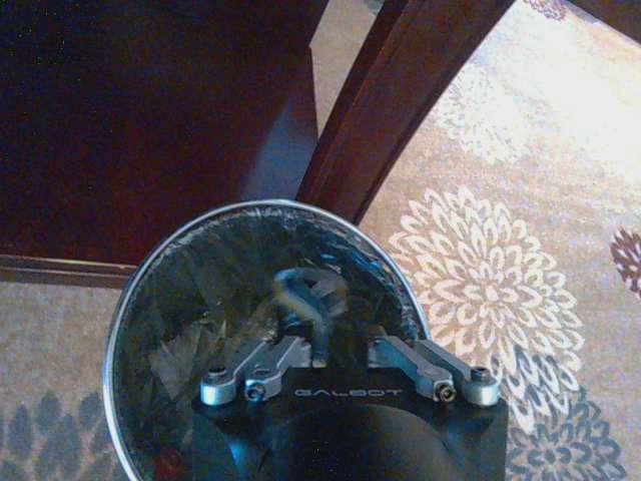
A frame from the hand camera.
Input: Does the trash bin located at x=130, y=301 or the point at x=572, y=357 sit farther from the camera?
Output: the point at x=572, y=357
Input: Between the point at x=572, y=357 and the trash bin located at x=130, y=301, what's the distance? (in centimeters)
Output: 77.3 centimeters
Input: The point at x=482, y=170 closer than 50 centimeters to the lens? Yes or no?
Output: no
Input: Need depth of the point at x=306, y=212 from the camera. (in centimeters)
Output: 30.7 centimeters
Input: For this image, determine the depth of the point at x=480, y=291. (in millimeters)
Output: 703 millimeters
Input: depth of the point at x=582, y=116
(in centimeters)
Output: 112.5 centimeters
